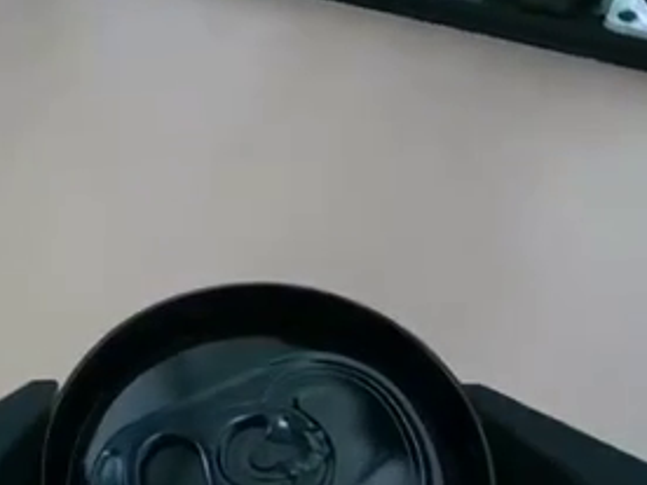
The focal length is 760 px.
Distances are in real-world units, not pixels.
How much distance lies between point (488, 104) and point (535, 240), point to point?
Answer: 10 centimeters
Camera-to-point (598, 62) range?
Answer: 48 centimeters
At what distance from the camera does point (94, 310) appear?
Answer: 31 centimeters
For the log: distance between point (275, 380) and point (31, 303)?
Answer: 24 centimeters
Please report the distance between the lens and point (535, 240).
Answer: 36 centimeters
